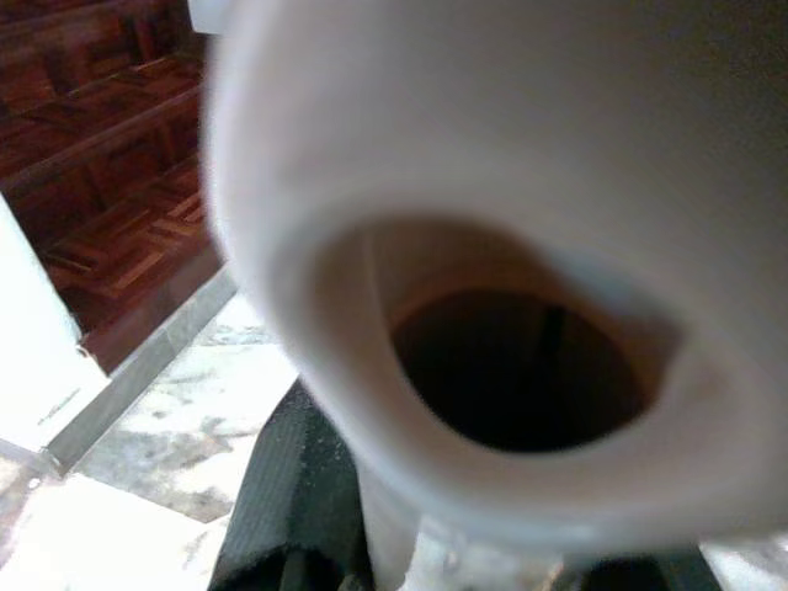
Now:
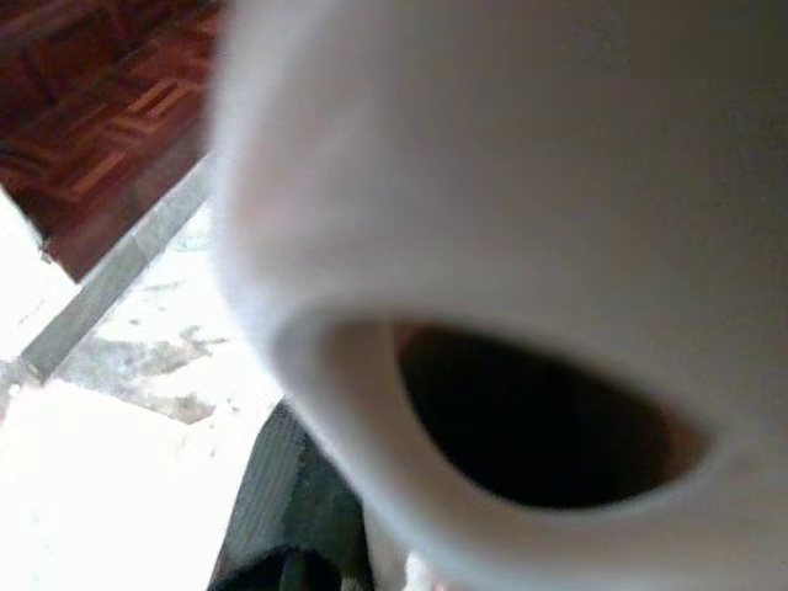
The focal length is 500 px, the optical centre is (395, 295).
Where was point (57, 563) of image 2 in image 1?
out of view
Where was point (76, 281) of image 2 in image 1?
[107, 374]
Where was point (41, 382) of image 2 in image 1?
[61, 476]
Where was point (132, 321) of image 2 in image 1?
[156, 414]
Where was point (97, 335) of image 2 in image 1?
[121, 428]
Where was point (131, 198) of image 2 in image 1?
[165, 295]
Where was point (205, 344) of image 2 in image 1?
[226, 437]
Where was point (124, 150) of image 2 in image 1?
[164, 250]
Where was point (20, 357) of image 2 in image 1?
[46, 448]
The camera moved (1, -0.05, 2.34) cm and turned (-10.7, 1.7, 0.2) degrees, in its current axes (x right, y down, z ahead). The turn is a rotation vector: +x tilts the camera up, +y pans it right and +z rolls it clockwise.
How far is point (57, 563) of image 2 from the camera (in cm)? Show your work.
Match in image 1: out of view, so can't triangulate
Estimated depth ≈ 69.6 cm
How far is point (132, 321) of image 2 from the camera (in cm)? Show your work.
Match in image 1: (156, 414)
Lens distortion: small
Corrected for the turn = (156, 414) rotated by (10.7, -1.7, -0.2) degrees = (144, 320)
Parallax in x = 144 - 132 = 12 px
Pixels from centre = 144 - 395 = -251 px
Depth = (focal length * move right - pixels from centre * move ahead) / parallax = (500 * 1 - (-251) * 2.34) / 12 = (500 - (-587.34)) / 12 = 1087.34 / 12 = 90.6 cm
